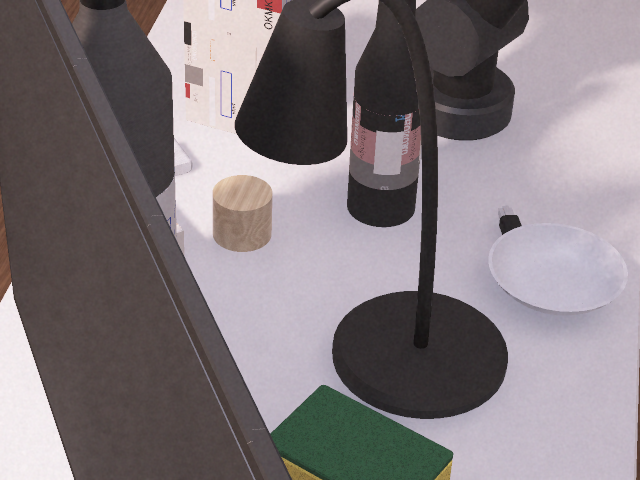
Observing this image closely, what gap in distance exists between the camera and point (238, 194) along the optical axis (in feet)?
4.027

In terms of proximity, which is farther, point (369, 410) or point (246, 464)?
point (369, 410)

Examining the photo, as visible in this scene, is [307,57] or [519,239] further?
[519,239]

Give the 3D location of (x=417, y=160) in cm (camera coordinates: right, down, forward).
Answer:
(8.2, -6.7, 124.6)

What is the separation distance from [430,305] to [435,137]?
15.3 cm

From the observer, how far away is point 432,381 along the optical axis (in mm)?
1098

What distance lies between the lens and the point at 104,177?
597 millimetres

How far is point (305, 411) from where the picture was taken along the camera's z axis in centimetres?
105.2

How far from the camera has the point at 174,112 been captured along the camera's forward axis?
1397mm

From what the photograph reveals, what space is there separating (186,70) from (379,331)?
0.352m

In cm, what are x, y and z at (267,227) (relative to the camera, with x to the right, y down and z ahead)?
(-4.4, -1.0, 123.6)

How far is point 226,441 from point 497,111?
92.5 centimetres

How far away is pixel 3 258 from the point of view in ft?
8.814

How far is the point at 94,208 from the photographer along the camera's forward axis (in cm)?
63.5

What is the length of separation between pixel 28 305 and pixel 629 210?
1.911 ft

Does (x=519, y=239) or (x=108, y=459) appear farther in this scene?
(x=519, y=239)

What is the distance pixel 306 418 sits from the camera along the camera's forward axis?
1.046m
